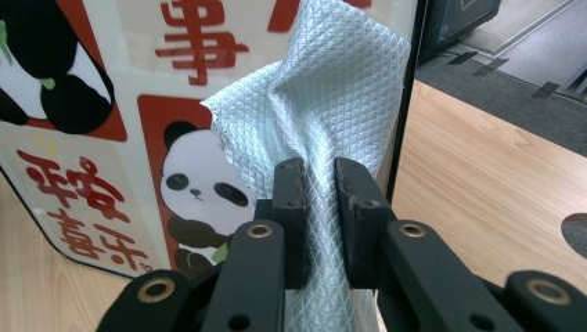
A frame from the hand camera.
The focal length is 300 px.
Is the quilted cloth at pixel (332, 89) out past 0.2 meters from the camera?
nope
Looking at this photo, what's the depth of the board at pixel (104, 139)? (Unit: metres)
0.183 meters
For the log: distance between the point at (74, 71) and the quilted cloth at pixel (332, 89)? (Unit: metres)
0.148 meters
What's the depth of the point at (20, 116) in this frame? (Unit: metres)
0.198 meters
